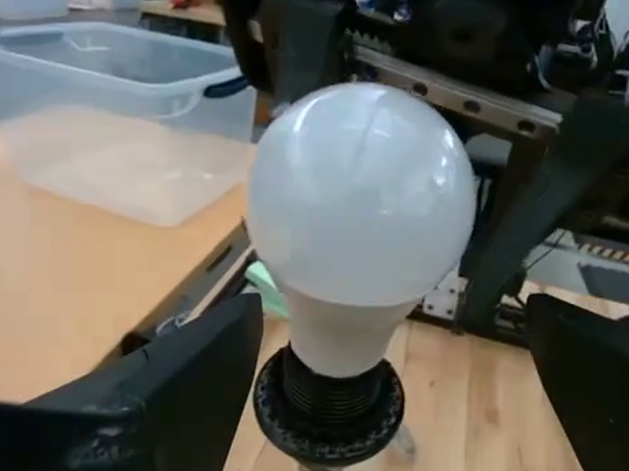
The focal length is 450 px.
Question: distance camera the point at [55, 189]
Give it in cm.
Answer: 87.6 centimetres.

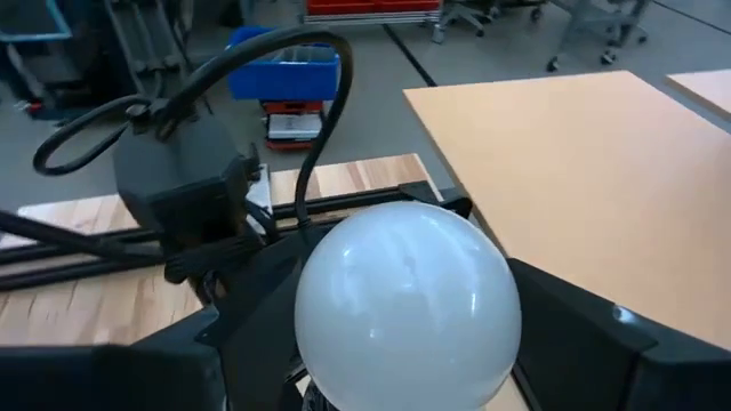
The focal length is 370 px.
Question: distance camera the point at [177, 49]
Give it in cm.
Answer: 229.0 centimetres.

